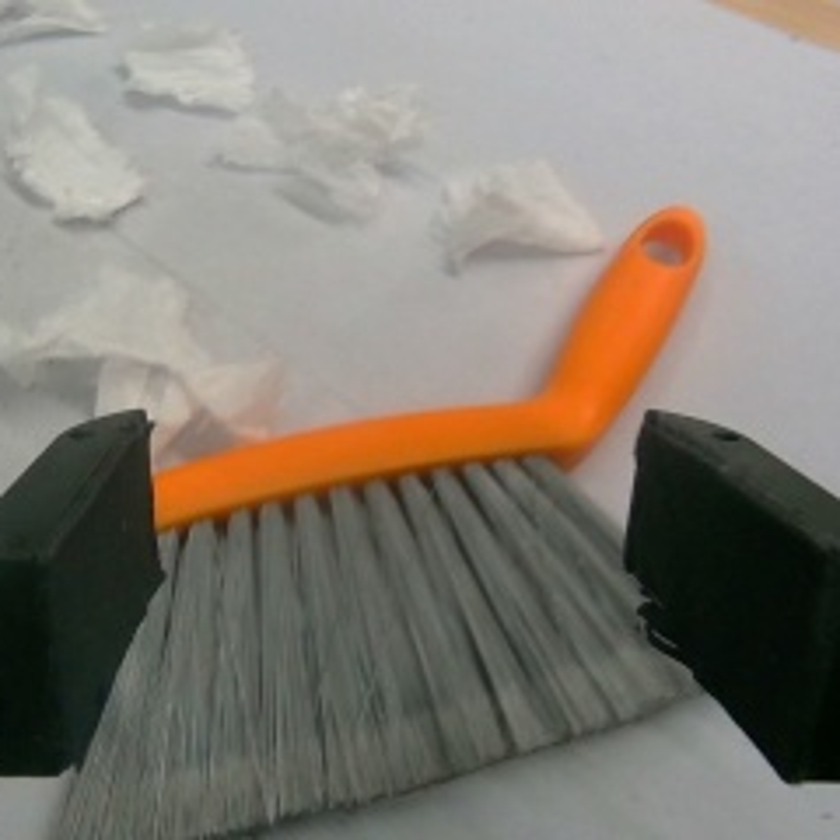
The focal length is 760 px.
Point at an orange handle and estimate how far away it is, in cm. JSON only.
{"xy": [383, 446], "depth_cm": 17.6}
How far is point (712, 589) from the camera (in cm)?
8.2
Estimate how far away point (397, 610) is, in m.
0.159
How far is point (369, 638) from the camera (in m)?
0.156
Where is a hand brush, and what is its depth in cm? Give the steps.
Position in the image: (390, 638)
Opposite edges: (329, 430), (501, 758)
Size in the image = sqrt((501 - 329)^2 + (758 - 430)^2) = 370 px
True size ≈ 7.7 cm
Depth = focal length * true size / size in the image = 760 * 7.7 / 370 = 15.8 cm
